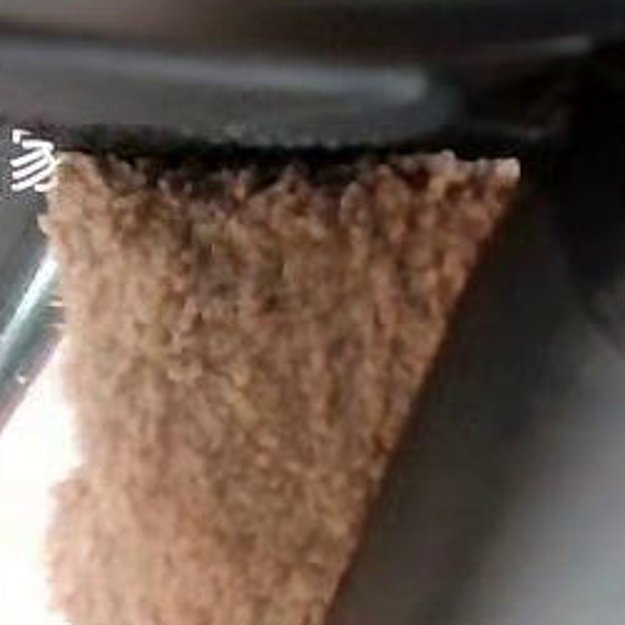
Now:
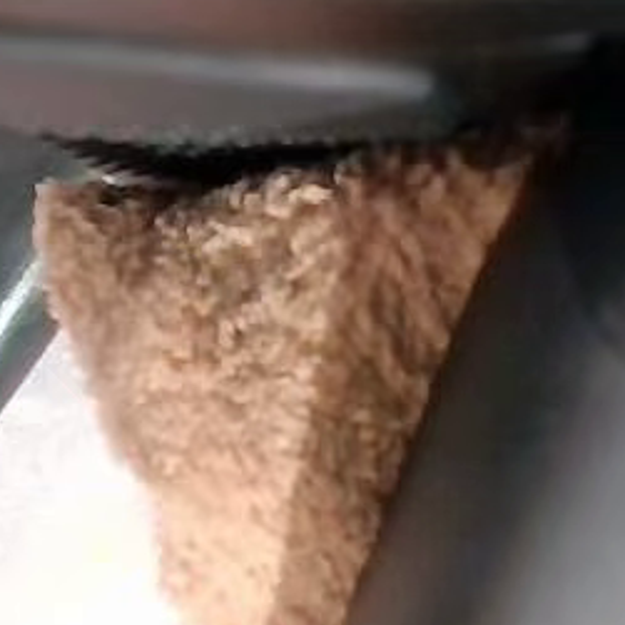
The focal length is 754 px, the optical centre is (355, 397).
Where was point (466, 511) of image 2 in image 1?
on the gripper
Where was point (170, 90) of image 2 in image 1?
on the gripper
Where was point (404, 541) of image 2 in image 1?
on the gripper
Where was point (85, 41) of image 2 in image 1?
on the gripper
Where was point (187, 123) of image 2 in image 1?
on the gripper
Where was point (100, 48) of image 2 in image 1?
on the gripper
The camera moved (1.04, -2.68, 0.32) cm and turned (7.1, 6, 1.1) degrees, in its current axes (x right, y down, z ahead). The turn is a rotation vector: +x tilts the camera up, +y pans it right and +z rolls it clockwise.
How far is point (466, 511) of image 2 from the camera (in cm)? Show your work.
Match in image 1: it moves with the camera, so can't triangulate
Estimated depth: about 7.5 cm
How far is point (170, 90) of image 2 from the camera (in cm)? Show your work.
Match in image 1: it moves with the camera, so can't triangulate
Estimated depth: about 5.8 cm
